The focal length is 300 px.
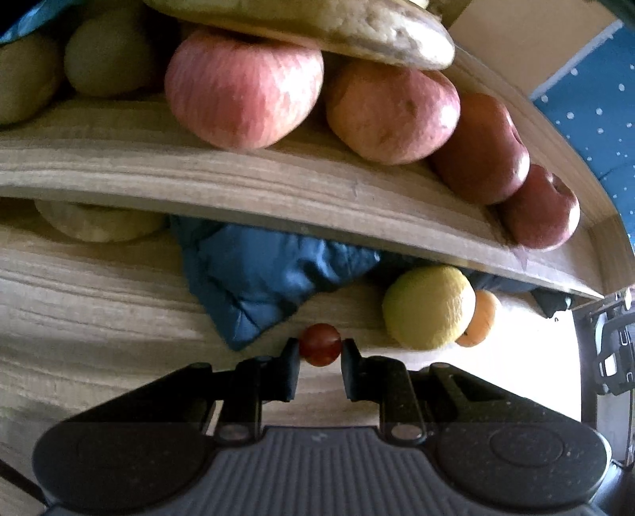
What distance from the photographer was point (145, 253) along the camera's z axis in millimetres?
150

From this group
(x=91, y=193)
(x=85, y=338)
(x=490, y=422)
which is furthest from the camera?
(x=85, y=338)

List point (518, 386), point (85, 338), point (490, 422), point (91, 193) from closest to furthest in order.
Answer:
point (490, 422) → point (91, 193) → point (85, 338) → point (518, 386)

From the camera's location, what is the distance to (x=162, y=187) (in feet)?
0.33

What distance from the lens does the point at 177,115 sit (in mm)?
90

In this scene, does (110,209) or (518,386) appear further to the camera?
(518,386)

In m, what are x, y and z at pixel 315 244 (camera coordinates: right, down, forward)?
(-0.002, -0.014, 0.138)

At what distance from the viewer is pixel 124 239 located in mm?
138

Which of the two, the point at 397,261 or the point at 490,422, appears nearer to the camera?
the point at 490,422

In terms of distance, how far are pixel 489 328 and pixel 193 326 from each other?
0.632 ft

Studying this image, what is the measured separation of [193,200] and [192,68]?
0.169 ft

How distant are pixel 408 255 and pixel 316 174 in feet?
0.23

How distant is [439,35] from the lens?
0.241ft

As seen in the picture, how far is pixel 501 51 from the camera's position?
12.4 centimetres

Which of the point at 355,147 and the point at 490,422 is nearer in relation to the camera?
the point at 490,422

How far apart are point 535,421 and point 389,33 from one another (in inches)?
4.59

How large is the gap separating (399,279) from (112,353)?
0.17 meters

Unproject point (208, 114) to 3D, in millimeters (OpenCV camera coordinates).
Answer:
(-38, -55, 85)

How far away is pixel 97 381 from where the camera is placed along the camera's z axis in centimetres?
11.7

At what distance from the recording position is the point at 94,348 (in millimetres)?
122

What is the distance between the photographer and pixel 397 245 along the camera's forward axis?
0.14 metres

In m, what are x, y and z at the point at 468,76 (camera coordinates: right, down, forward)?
(0.093, -0.124, 0.137)

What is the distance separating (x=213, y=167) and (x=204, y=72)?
44 mm
